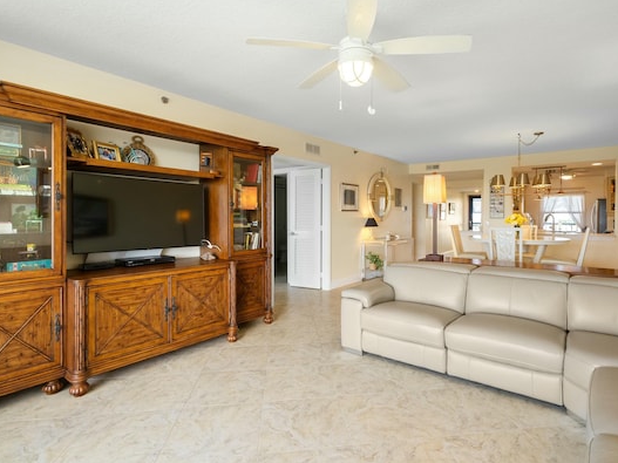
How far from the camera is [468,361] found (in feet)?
8.12

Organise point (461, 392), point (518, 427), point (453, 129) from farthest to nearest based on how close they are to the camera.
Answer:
point (453, 129), point (461, 392), point (518, 427)

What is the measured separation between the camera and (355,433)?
2004mm

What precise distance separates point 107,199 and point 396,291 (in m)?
2.73

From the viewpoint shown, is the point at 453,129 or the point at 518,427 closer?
the point at 518,427

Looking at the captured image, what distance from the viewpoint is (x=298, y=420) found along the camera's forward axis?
7.08 ft

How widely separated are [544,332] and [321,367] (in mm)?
1695

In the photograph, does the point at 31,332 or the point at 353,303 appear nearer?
the point at 31,332

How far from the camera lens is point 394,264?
355 cm

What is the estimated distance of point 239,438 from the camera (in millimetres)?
2001

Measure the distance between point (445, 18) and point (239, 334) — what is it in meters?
3.35

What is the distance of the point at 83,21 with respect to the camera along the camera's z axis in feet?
7.75

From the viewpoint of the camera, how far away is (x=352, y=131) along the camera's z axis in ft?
16.7

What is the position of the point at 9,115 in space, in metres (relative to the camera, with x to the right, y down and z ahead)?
(-1.94, -0.76, 2.38)

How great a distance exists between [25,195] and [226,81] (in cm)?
182

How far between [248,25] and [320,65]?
0.76m

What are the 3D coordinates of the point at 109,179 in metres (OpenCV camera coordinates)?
(-1.67, -0.44, 3.04)

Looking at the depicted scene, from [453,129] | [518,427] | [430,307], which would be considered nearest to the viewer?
[518,427]

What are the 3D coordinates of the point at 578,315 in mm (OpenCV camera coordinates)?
(1971, 616, 2395)

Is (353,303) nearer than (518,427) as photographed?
No

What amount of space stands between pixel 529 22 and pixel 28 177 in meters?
3.58

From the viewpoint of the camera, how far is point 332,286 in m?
5.96

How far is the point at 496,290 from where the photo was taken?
2802mm
